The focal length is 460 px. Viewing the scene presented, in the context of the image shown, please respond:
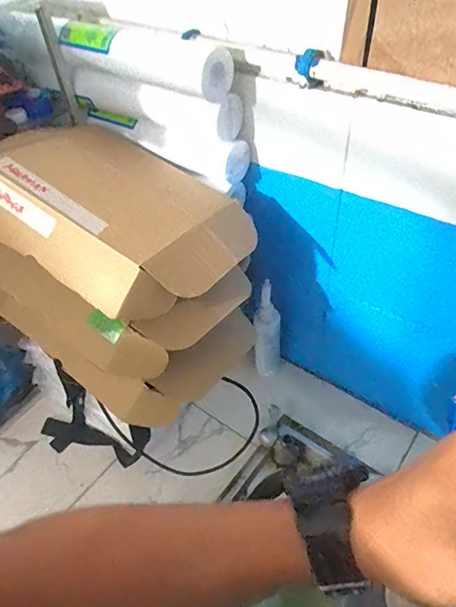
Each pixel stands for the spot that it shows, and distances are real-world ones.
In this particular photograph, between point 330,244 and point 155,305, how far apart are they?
299 mm

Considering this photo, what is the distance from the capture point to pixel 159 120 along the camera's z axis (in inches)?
26.61

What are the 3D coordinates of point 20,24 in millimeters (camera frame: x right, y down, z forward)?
(-322, -435, 708)

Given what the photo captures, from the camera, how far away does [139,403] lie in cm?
63.9

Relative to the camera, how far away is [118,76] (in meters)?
0.680

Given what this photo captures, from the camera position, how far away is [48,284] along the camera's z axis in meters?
0.592

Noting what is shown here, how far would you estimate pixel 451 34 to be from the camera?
0.438 metres

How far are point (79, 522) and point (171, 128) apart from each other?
0.555 metres

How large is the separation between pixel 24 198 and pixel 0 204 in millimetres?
32

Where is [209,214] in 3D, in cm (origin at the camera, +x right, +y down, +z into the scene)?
(-2.5, -12.2, 62.5)

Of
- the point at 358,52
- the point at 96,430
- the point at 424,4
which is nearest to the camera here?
the point at 424,4

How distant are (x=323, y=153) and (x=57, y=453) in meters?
0.715

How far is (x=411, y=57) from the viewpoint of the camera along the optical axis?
471 millimetres

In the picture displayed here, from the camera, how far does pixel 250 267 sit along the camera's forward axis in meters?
0.808

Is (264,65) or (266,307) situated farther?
(266,307)

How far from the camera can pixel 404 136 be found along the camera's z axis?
0.550m

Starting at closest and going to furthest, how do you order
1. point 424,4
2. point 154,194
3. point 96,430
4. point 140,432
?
point 424,4
point 154,194
point 140,432
point 96,430

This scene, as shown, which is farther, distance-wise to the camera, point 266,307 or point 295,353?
point 295,353

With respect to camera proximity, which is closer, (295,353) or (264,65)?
(264,65)

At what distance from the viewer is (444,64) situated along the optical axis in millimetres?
456

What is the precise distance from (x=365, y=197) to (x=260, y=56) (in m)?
0.227

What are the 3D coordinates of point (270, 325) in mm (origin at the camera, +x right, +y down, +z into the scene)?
(77, 39, 819)

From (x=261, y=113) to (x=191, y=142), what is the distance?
11.0 centimetres
